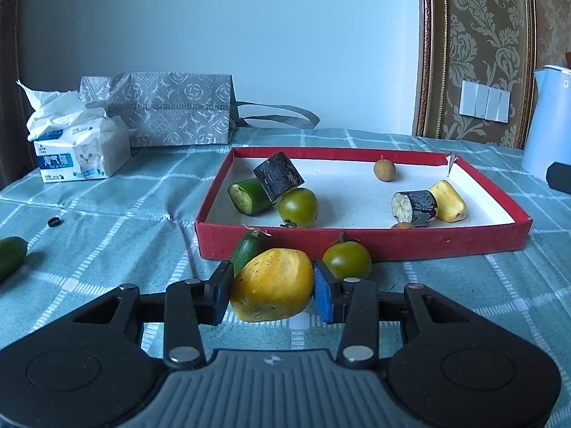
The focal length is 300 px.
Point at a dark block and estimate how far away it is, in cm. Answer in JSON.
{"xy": [278, 175], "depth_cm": 25.5}
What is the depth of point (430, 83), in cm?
59.9
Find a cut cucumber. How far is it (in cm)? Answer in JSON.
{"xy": [249, 196], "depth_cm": 27.5}
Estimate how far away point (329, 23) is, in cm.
64.4
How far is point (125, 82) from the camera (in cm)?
44.1
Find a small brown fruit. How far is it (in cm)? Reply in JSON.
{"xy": [385, 169], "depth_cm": 35.1}
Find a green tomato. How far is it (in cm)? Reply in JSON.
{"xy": [347, 261], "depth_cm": 18.7}
